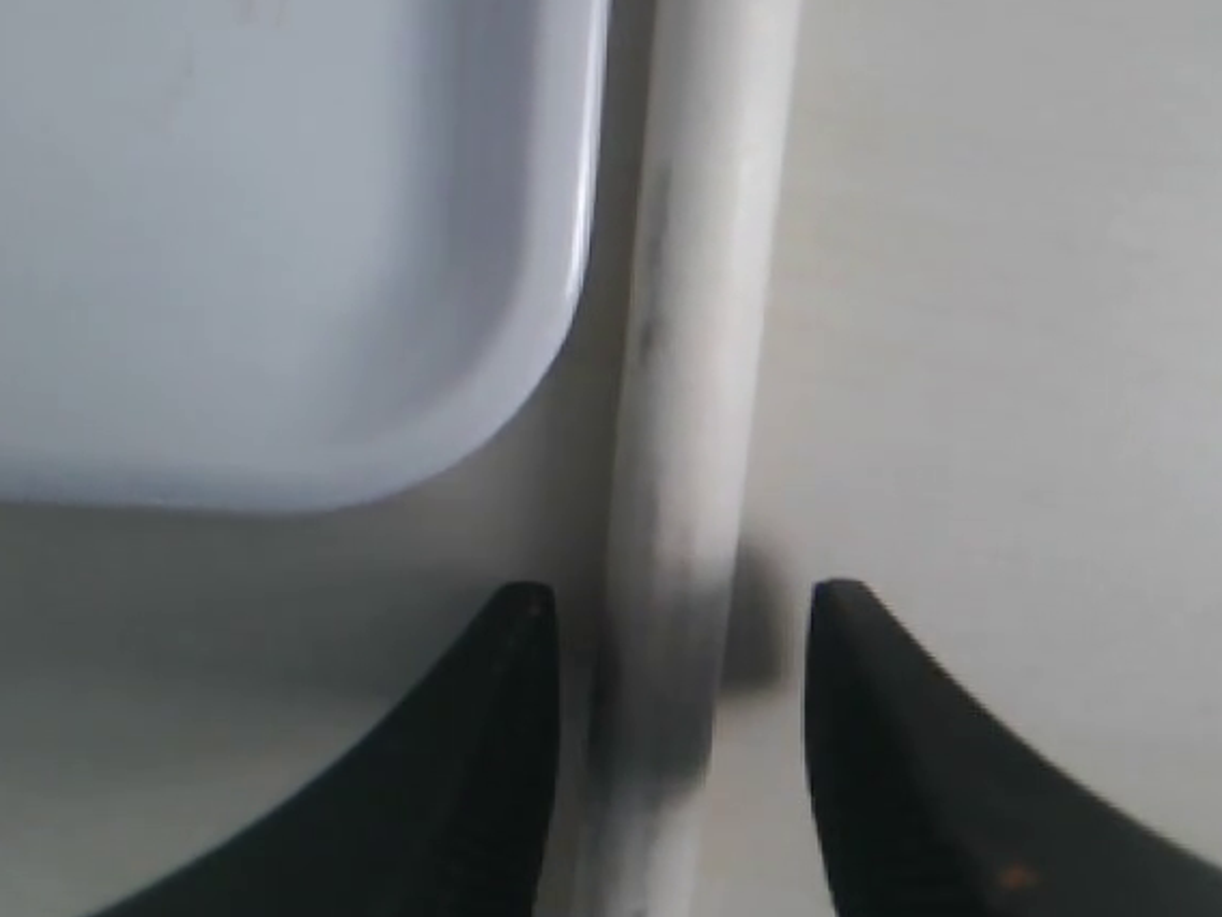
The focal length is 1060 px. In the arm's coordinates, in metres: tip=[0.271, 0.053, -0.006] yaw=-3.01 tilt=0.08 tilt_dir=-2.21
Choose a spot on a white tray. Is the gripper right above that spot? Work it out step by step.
White tray: pixel (293, 119)
Spot straight below the gripper: (688, 667)
Offset right in the picture ≈ -0.041 m
Offset up in the picture ≈ 0.059 m
Picture right, in the arm's axes = (cos(yaw), sin(yaw)) = (cos(-3.01), sin(-3.01)) = (-0.991, -0.131)
Picture up, in the arm's axes = (-sin(yaw), cos(yaw)) = (0.131, -0.991)
Move = offset right · picture right + offset up · picture up = -0.041 · (-0.991, -0.131) + 0.059 · (0.131, -0.991) = (0.048, -0.053) m
Goal = tip + move = (0.271, 0.053) + (0.048, -0.053) = (0.319, 0.000) m
Length of the move = √(0.048² + (-0.053)²) = 0.072 m
Lined up (within 0.02 m)? 0.072 ≥ 0.02, so no
